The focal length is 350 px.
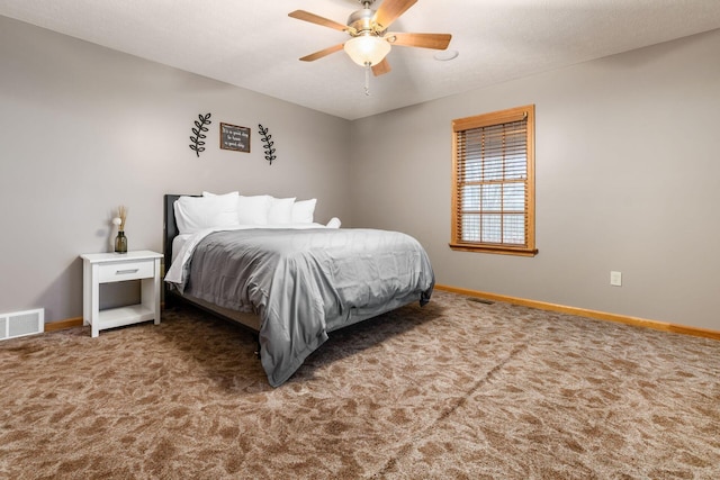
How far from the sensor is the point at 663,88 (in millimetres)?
2951

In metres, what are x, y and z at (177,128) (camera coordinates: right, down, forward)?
(-1.87, -1.14, 3.59)

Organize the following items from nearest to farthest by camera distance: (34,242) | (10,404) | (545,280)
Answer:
(10,404), (34,242), (545,280)

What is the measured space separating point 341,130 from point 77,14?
3278mm

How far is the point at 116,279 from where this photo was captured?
2.84 m

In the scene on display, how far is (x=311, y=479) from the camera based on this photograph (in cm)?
126

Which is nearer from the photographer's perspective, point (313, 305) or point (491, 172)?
point (313, 305)

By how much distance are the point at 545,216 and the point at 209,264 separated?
10.6 feet

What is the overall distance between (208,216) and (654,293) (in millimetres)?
4123

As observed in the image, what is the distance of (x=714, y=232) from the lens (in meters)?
2.76

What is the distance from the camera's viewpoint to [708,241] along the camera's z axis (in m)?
2.79

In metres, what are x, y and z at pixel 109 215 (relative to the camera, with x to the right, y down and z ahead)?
(-2.26, -0.22, 3.18)

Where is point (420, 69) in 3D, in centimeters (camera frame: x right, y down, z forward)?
(61, -172, 355)

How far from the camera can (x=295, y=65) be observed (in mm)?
3496

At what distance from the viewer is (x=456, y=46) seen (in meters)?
3.06

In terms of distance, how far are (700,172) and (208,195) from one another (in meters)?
4.33

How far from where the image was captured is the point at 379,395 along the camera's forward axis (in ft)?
6.11

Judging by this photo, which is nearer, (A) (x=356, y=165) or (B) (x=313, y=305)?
(B) (x=313, y=305)

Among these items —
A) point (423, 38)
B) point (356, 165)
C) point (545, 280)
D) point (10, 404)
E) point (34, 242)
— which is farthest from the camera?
point (356, 165)

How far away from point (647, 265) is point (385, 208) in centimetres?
300

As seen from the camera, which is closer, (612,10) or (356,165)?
(612,10)

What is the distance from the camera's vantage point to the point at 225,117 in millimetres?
3957

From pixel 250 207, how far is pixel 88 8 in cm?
200
